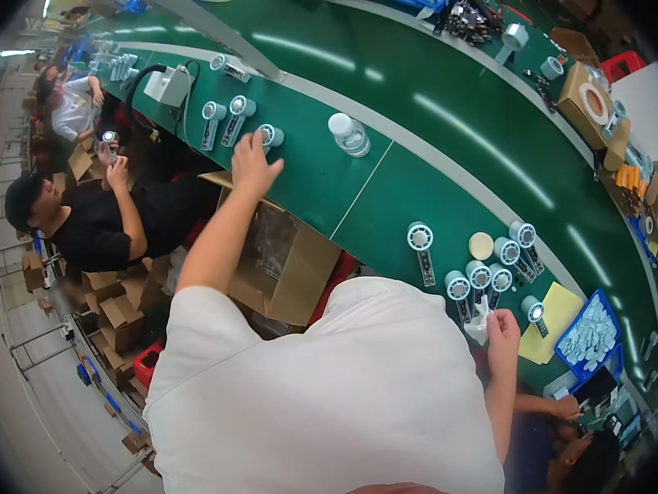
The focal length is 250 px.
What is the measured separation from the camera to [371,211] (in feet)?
2.001

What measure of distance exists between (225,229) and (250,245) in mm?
970

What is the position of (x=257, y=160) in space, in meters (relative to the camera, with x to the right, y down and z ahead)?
(-0.148, -0.182, 0.495)

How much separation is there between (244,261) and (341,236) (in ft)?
2.889

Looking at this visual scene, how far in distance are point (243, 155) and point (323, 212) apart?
0.249 m

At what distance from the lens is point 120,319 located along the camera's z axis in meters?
1.996

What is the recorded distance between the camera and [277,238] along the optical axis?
4.277ft

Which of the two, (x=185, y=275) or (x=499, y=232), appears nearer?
(x=185, y=275)

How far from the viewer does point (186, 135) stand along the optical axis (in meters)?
0.702

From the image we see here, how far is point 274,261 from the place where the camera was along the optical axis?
1285mm

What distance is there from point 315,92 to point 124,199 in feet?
2.753

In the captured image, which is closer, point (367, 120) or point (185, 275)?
point (185, 275)

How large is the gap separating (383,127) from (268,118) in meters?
0.313

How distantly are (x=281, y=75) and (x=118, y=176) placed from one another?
760 millimetres

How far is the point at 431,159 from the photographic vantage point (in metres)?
0.545

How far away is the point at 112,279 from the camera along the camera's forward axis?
1.675 m

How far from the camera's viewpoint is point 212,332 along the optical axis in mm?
241

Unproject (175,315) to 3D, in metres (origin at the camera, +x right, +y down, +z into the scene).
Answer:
(-0.199, 0.089, 0.275)

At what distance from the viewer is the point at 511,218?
504 millimetres

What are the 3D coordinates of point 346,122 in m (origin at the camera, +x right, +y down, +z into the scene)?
(0.032, -0.211, 0.392)
